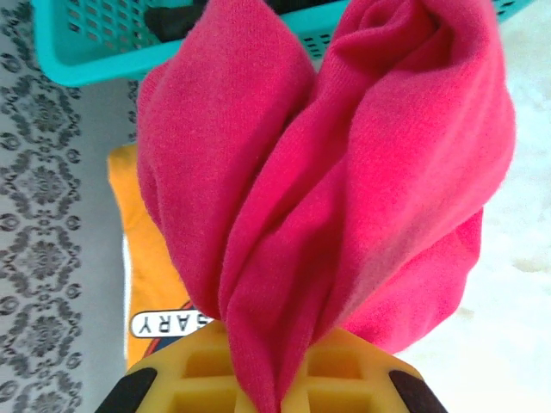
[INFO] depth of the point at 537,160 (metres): 0.23
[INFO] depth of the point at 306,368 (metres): 0.07
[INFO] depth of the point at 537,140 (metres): 0.23
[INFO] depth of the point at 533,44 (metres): 0.23
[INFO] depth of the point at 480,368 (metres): 0.23
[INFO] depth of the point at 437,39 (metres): 0.05
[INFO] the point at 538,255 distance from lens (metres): 0.23
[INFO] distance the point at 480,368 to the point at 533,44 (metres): 0.23
